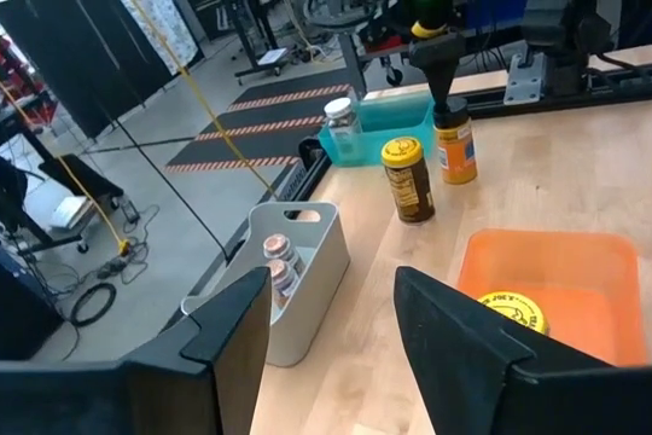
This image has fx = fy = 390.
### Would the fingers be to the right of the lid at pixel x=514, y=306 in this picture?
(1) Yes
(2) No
2

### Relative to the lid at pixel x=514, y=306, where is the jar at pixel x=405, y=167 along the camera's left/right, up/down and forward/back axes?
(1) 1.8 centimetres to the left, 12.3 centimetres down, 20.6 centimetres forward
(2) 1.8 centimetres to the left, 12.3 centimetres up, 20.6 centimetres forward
2

